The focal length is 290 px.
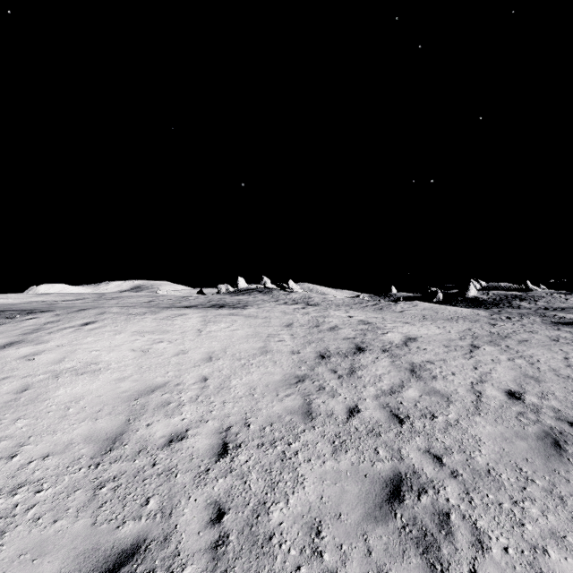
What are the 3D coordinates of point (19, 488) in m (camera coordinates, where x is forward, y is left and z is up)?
(4.44, 4.14, -3.13)

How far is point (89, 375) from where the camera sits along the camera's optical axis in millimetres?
7684

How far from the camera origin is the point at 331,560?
3.63 metres

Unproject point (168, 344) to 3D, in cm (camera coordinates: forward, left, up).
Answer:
(1038, 427, -209)

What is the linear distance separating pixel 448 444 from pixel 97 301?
1138 inches

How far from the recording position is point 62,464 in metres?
4.94

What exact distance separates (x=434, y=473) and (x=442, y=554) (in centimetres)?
157

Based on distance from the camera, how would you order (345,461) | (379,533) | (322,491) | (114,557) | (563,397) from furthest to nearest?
1. (563,397)
2. (345,461)
3. (322,491)
4. (379,533)
5. (114,557)

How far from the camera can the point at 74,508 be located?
4.19m

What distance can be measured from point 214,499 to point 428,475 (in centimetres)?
369

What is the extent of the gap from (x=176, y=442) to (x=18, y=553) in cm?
242

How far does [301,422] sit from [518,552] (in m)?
3.89

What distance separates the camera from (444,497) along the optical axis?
4.63 meters

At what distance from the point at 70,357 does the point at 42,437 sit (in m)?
3.45

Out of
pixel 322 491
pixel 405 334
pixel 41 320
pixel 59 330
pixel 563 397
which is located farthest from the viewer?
pixel 405 334

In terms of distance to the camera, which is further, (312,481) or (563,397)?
(563,397)

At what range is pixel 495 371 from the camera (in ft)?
33.5

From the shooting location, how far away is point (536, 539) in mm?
3979

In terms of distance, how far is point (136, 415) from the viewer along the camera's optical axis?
20.8 feet

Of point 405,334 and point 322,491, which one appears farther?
point 405,334

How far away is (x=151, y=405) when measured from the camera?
6750 millimetres

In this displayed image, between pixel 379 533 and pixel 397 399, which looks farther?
pixel 397 399

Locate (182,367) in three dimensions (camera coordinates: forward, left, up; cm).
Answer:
(870, 317, -246)
